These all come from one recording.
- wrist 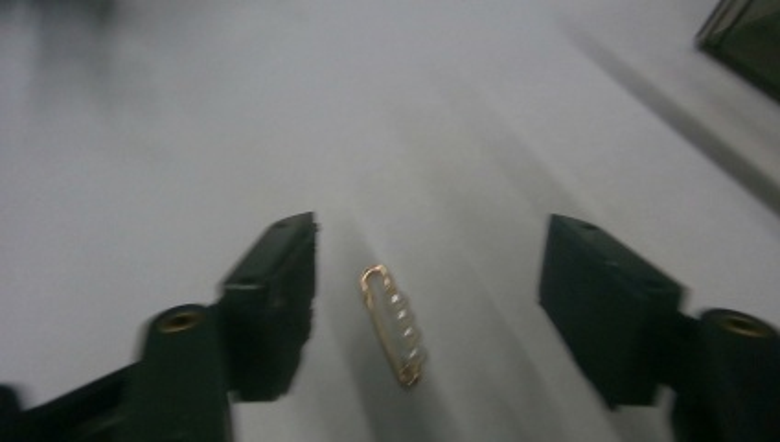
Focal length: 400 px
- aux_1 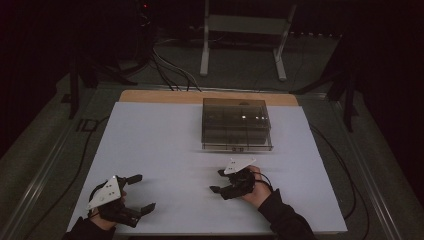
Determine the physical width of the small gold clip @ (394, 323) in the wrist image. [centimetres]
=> 1.3
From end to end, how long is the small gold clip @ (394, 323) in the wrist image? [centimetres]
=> 3.9
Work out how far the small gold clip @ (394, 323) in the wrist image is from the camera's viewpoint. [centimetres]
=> 12.5
